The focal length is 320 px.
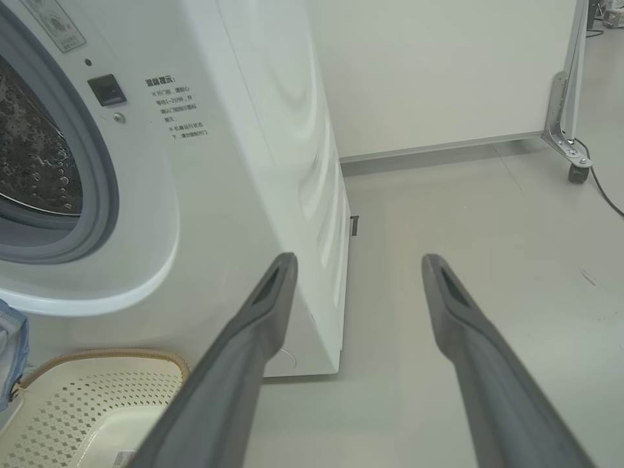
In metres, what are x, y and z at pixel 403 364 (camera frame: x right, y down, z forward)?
(0.151, 0.217, 0.508)

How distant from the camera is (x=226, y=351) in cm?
7.5

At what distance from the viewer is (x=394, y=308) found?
1.996ft

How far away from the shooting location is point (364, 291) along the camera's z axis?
2.181 ft

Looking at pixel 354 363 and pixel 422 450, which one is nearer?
pixel 422 450

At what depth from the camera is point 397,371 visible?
0.501 m

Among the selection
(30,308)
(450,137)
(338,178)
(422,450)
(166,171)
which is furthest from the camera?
(450,137)

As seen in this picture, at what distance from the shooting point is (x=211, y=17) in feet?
0.832

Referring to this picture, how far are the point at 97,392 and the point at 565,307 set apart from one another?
81.3 centimetres

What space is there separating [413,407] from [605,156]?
90.4cm

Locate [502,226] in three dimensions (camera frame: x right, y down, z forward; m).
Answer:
(0.442, -0.020, 0.707)

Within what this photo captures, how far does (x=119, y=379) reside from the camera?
523mm

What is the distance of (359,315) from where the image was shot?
2.021 ft

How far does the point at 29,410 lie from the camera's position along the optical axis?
48.0cm

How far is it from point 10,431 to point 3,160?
400mm

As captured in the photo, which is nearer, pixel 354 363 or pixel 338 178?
pixel 354 363

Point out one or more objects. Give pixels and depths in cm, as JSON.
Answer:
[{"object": "white wheeled partition panel", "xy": [437, 71], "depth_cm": 78.1}]

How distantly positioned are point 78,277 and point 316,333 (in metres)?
0.312
